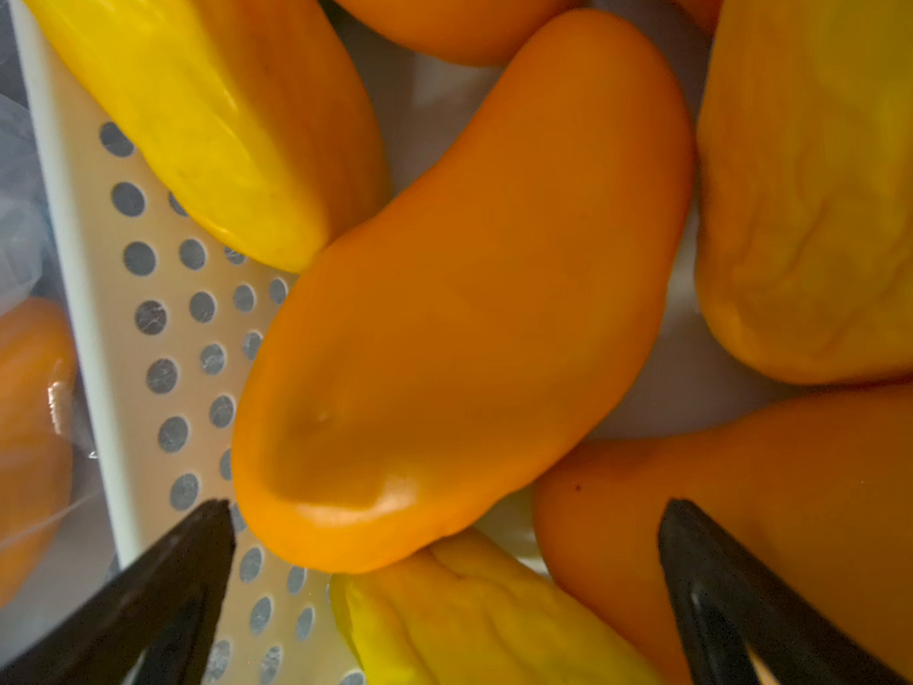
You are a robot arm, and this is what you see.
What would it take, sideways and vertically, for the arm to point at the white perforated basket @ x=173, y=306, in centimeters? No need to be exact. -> 7 to the left, 3 up
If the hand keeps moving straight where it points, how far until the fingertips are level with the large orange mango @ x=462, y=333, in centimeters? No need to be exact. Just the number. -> 2
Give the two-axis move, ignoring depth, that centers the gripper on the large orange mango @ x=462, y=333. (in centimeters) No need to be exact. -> 0 to the right, 4 up
